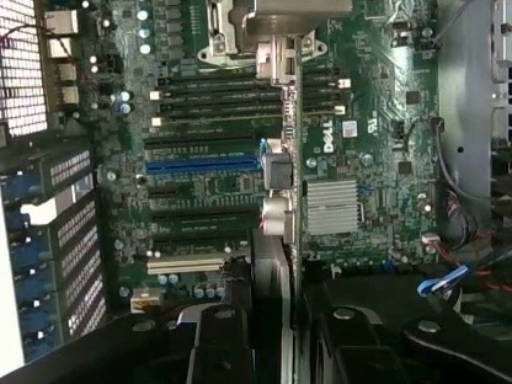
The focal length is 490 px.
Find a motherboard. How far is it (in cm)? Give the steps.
Position in the image: (159, 72)
Edge pixels: (67, 112), (435, 95)
Span in the image = sqrt((435 - 67)**2 + (112 - 95)**2) = 368 px
Physical span ~ 29.8 cm
Distance from the camera = focal length * physical span / span in the image = 490 * 29.8 / 368 = 39.7 cm
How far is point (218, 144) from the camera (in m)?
0.394
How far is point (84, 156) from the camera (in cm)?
37.0
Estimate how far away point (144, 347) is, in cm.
9.4
